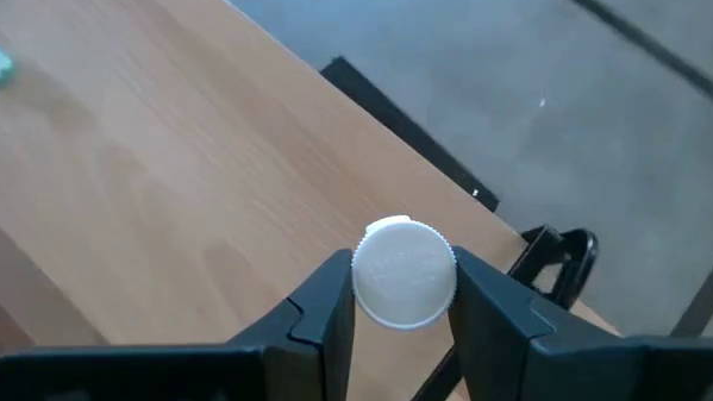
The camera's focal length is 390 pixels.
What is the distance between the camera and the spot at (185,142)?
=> approximately 24.5 cm
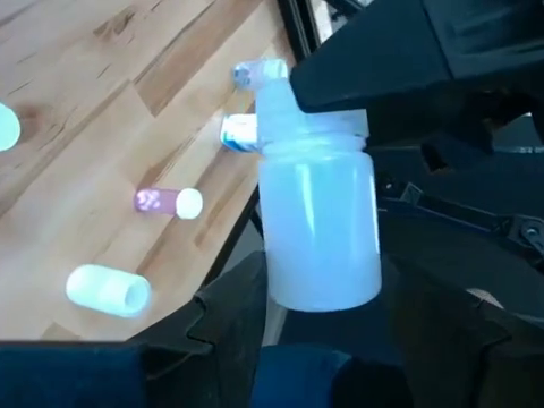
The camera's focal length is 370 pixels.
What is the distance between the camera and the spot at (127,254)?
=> approximately 34.8 cm
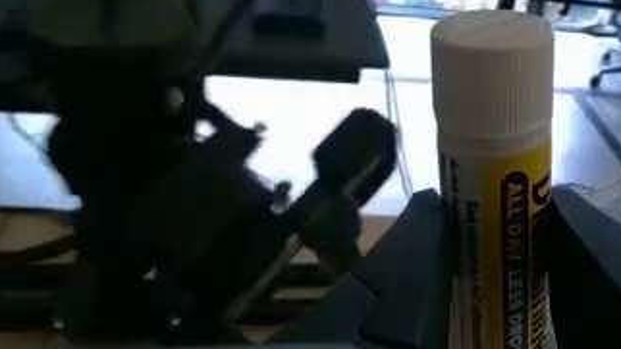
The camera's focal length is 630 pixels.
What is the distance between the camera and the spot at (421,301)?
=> approximately 6.8 cm
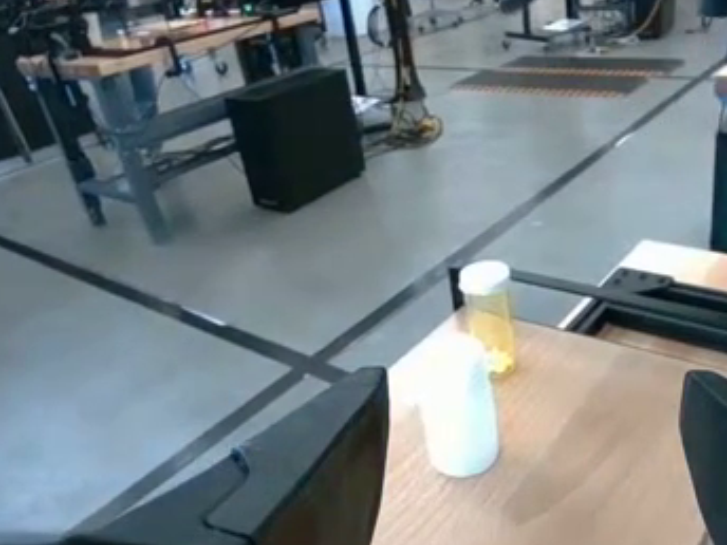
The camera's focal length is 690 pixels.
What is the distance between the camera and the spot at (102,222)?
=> approximately 367.2 cm
